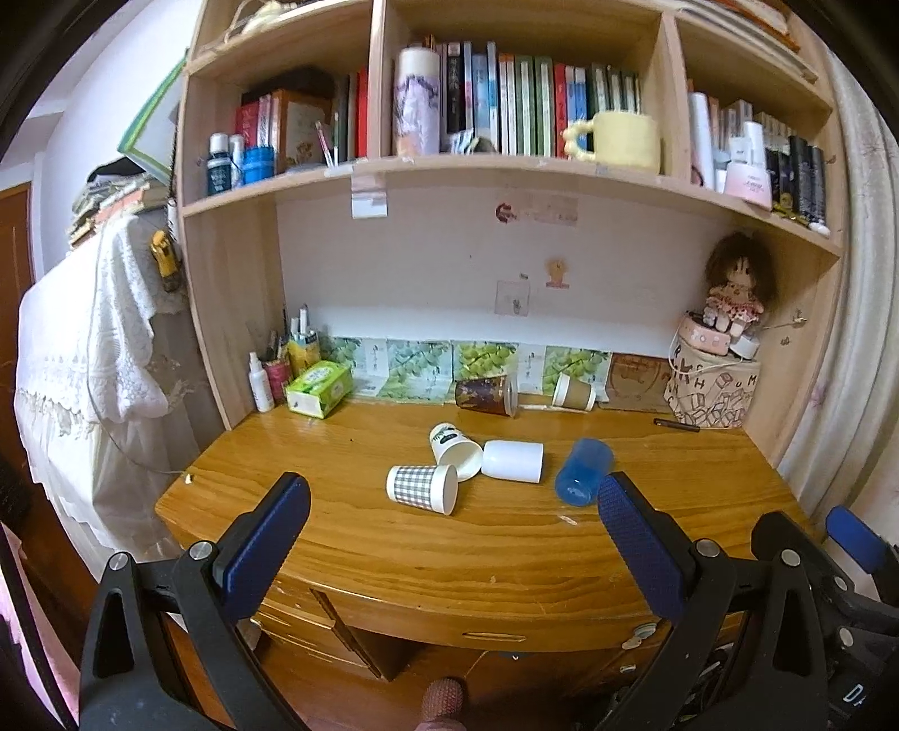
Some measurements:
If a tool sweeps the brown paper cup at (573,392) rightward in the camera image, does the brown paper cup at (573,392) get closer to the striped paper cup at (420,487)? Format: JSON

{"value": "no"}

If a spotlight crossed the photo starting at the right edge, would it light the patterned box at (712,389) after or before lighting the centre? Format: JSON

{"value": "before"}

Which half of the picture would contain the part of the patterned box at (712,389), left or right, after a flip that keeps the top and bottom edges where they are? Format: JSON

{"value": "left"}

